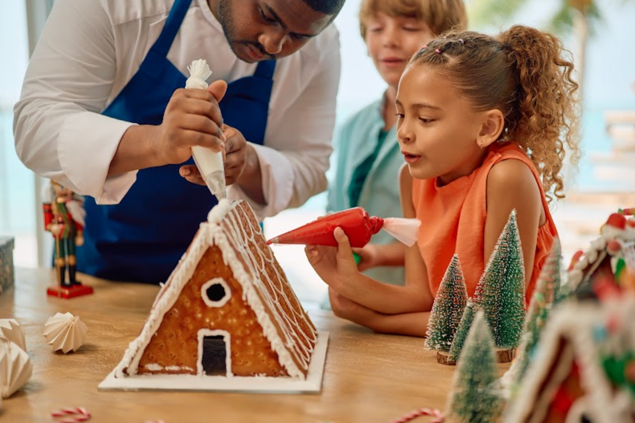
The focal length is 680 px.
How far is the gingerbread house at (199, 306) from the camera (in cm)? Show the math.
Opposite edges: (99, 384), (321, 383)
Physical size ≈ 34.7 cm
Size in the image = √((321 − 99)² + (384 − 383)²) = 222 px
Distance from the camera = focal length × physical size / size in the image = 680 × 34.7 / 222 = 106.3 cm
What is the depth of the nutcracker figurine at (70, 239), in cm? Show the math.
Opposite edges: (58, 183), (64, 298)
Physical size ≈ 27.1 cm
Size in the image = √((64 − 58)² + (298 − 183)²) = 115 px
Distance from the camera = focal length × physical size / size in the image = 680 × 27.1 / 115 = 160.2 cm
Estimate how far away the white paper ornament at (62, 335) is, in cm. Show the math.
Opposite edges: (43, 332), (86, 332)
Physical size ≈ 7.8 cm
Size in the image = 86 − 43 = 43 px
Distance from the camera = focal length × physical size / size in the image = 680 × 7.8 / 43 = 123.3 cm
